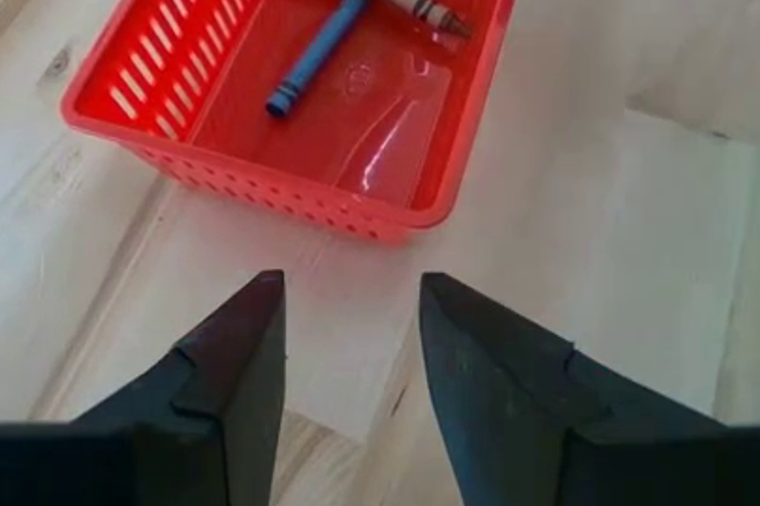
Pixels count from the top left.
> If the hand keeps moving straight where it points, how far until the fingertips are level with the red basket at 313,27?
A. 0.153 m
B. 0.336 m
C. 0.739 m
A
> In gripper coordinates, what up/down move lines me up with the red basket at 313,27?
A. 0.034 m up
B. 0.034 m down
A
